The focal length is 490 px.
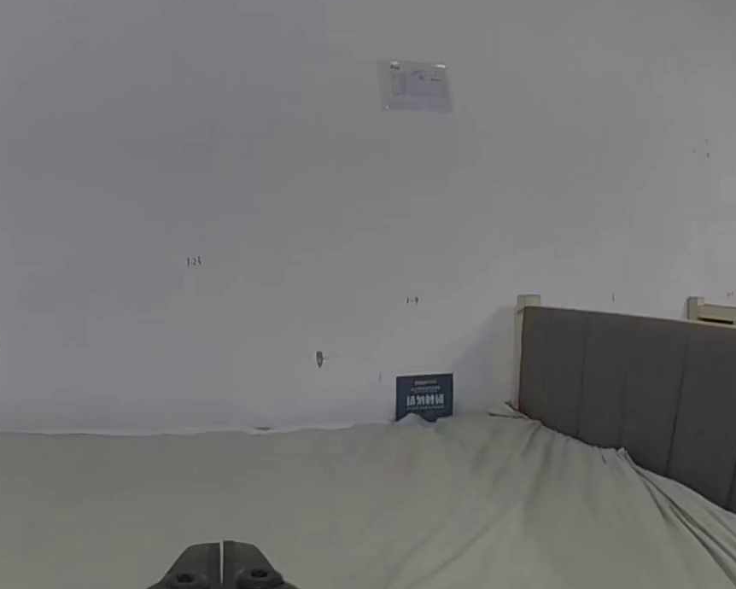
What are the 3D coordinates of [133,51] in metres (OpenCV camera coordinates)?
(-0.647, -0.757, 1.229)

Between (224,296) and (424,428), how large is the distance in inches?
25.46

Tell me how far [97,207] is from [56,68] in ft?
1.606

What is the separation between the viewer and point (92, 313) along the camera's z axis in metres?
1.202

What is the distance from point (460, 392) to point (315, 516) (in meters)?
0.812

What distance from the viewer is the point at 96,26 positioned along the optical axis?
3.939ft

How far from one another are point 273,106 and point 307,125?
113 millimetres

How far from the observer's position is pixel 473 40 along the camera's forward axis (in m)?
1.477

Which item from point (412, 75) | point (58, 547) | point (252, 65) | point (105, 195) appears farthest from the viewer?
point (412, 75)

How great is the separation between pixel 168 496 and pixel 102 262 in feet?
2.492

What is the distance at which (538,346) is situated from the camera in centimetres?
131.3

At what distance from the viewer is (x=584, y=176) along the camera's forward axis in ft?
5.124

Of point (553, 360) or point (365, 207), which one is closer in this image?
point (553, 360)

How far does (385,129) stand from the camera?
140.4 centimetres

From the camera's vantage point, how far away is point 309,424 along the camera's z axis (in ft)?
4.421

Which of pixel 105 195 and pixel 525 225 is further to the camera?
pixel 525 225

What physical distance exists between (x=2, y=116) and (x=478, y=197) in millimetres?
1485

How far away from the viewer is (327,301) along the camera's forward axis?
4.464 ft

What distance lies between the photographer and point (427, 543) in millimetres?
650

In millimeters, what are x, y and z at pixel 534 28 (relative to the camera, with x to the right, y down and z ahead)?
(638, -919, 1534)

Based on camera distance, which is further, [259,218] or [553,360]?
[259,218]

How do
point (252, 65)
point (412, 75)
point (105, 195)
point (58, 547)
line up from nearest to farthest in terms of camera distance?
point (58, 547) < point (105, 195) < point (252, 65) < point (412, 75)

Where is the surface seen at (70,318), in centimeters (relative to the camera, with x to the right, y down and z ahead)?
(-83.3, 5.7, 118.6)
